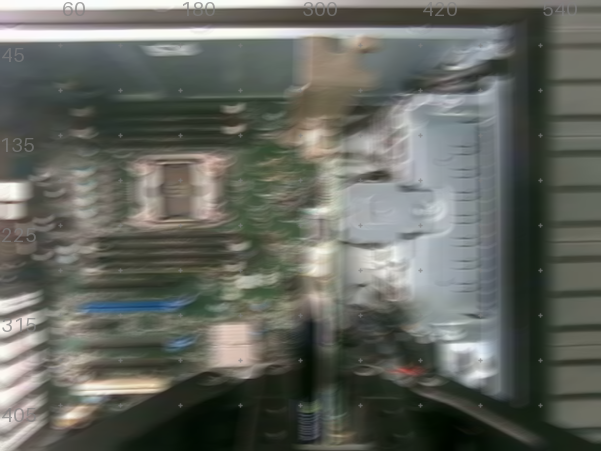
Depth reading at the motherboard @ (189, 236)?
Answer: about 0.377 m
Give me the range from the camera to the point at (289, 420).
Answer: about 0.080 m
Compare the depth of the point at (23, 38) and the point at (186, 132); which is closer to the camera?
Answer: the point at (23, 38)
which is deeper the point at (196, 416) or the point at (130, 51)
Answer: the point at (130, 51)
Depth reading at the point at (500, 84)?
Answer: about 0.243 m
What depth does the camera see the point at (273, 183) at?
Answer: about 0.377 m
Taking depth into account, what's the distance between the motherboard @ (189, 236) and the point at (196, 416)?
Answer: about 0.304 m
